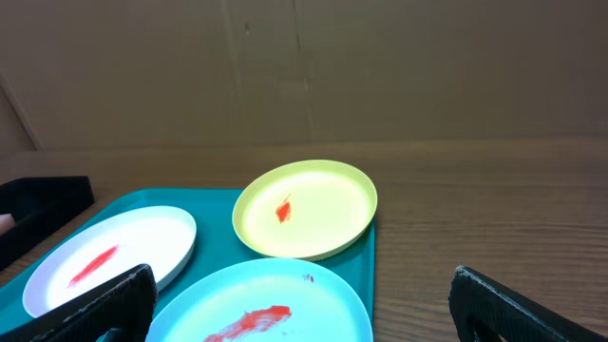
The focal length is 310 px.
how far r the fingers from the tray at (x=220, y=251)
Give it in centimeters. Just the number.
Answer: 30.2
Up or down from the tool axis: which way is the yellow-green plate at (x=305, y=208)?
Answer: down
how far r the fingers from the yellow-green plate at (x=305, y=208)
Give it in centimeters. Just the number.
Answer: 32.0
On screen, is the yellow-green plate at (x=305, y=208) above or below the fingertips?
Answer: above
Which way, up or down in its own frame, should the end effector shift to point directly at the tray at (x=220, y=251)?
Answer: down
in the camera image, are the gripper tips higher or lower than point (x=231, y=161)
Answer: lower
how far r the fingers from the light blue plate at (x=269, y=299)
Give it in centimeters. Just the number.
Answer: 21.3
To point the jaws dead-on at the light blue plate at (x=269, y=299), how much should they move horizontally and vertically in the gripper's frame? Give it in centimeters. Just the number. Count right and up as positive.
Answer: -3.1, -15.9
